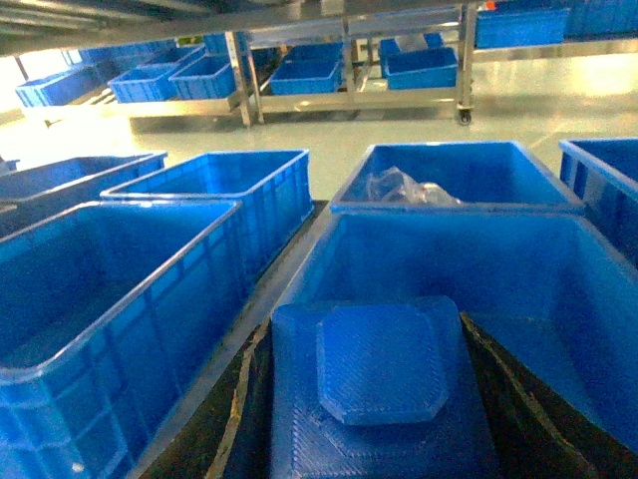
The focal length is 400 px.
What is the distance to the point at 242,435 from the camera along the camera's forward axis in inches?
2.53

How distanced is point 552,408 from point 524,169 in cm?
82.1

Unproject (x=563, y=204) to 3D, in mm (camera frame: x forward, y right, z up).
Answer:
(532, 313, 59)

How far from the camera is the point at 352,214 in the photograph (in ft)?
1.878

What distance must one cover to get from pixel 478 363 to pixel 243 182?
1.072 meters

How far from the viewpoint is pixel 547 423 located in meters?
0.065

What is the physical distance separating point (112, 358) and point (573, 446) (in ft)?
1.260

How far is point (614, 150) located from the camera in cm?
85.7

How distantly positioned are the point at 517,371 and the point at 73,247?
754mm

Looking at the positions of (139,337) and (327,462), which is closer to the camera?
(327,462)

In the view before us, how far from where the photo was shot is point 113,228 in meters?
0.720

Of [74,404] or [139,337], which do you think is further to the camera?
[139,337]

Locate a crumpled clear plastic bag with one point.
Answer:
(399, 188)

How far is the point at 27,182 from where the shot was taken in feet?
3.254

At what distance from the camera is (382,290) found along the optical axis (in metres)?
0.609

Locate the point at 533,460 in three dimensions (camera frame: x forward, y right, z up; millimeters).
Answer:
(65, 33, -34)

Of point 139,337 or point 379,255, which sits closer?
point 139,337

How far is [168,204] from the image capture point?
680 millimetres

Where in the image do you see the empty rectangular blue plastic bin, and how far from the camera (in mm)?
[558,259], 512 mm
